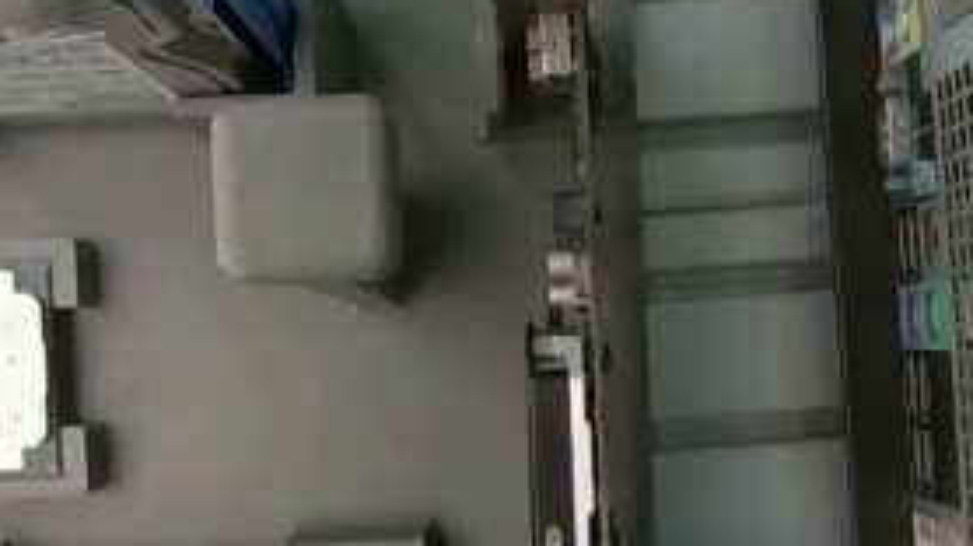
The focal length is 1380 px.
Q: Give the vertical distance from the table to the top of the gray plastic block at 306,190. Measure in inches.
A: 6 inches
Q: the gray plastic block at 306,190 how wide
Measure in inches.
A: 1 inch
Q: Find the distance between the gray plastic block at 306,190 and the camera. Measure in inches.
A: 9 inches
